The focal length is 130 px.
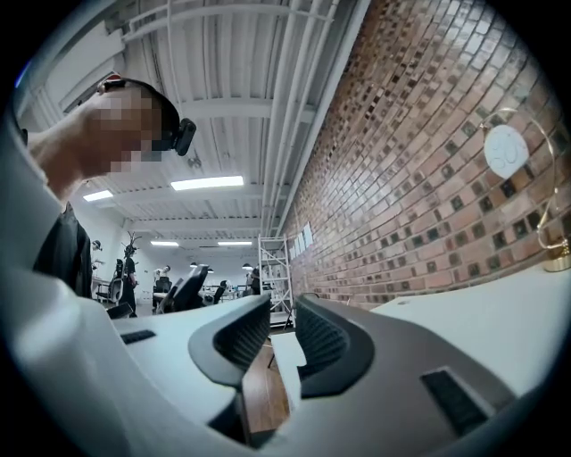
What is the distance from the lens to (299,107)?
45.64 inches

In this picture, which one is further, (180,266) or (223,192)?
(180,266)

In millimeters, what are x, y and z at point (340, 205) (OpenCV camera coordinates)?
(451, -183, 1044)

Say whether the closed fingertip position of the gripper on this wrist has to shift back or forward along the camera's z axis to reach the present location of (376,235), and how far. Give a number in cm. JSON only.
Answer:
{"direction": "forward", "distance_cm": 58.0}

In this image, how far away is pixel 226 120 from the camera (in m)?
1.51

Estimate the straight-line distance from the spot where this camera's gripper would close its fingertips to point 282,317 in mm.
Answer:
3249

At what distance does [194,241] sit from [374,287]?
17.177ft

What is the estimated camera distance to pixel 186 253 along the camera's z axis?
14.799 ft

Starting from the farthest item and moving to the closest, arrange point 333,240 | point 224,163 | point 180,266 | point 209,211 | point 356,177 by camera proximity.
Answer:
point 180,266 → point 209,211 → point 224,163 → point 333,240 → point 356,177

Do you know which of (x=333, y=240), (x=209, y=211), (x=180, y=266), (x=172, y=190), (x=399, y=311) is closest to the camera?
(x=399, y=311)

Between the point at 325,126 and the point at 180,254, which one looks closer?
the point at 325,126

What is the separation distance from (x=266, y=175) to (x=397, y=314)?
2247 mm

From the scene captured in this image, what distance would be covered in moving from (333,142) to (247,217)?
3.53 m

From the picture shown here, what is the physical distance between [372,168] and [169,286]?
5391mm

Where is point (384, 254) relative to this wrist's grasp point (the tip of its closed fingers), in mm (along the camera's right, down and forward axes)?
(549, 91, 522)

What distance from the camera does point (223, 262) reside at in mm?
4465

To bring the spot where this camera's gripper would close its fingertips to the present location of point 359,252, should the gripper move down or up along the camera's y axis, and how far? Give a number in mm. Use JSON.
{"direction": "down", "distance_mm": 108}

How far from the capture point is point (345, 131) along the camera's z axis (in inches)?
34.30

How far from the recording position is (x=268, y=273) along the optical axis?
2.94m

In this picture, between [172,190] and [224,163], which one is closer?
[224,163]

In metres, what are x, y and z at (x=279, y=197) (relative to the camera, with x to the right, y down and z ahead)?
(-0.114, -0.671, 2.919)

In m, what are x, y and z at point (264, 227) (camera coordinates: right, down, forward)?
(-0.613, -0.032, 4.030)

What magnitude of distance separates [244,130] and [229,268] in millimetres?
4169

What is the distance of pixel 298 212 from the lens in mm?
2180

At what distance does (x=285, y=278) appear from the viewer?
2.72 metres

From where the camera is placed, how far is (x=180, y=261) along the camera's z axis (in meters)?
4.42

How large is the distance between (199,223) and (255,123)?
3461 millimetres
